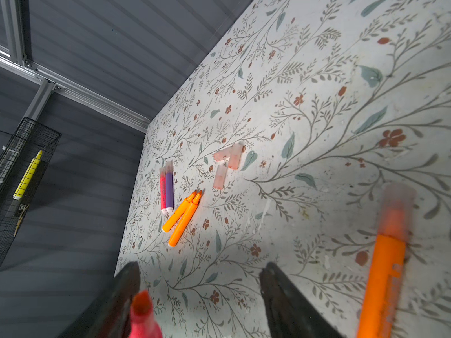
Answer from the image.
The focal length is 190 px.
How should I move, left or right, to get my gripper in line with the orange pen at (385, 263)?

right

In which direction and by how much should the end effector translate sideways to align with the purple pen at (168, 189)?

left: 0.072 metres

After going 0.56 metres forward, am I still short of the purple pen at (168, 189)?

no

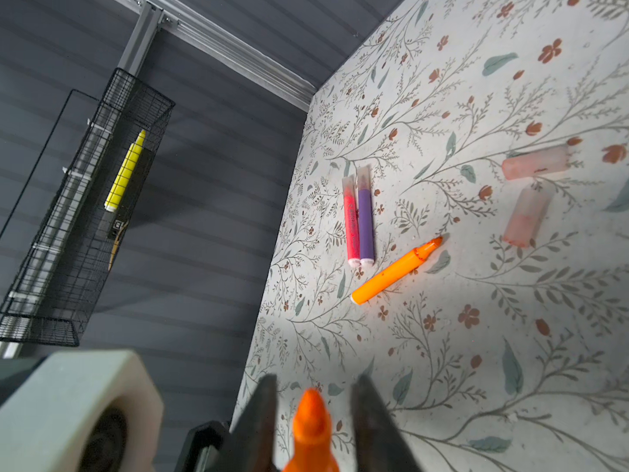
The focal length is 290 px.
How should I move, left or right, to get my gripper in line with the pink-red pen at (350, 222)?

right

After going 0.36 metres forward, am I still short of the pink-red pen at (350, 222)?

no

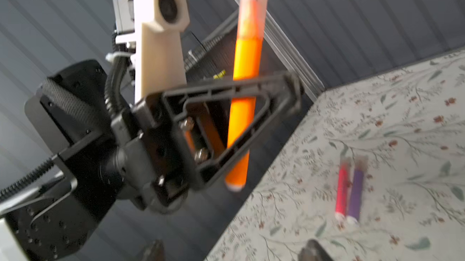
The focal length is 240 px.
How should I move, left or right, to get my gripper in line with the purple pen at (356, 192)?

right

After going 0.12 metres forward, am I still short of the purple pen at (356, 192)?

yes

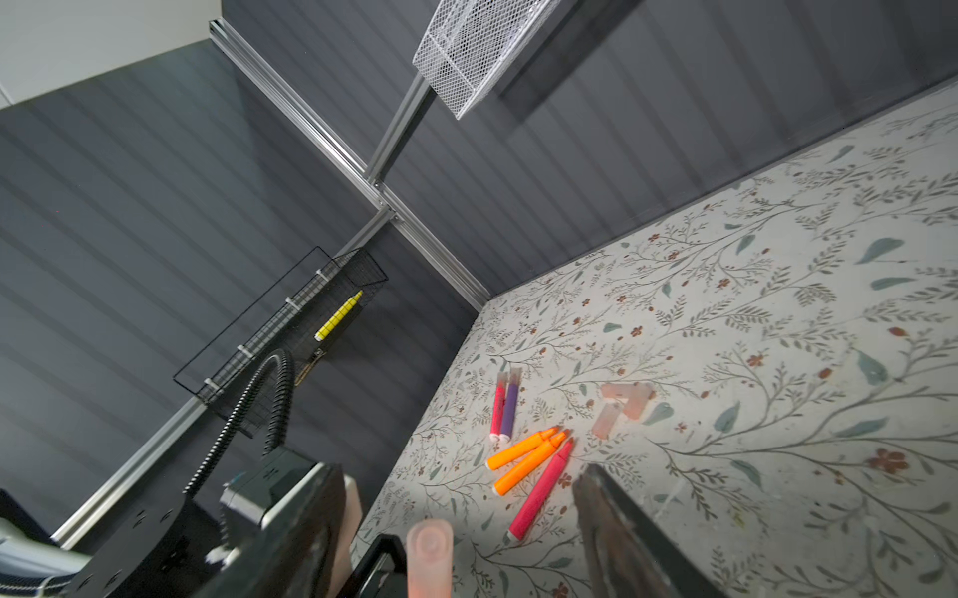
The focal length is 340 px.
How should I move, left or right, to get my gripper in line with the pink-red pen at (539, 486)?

right

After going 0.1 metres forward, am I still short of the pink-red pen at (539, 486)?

yes

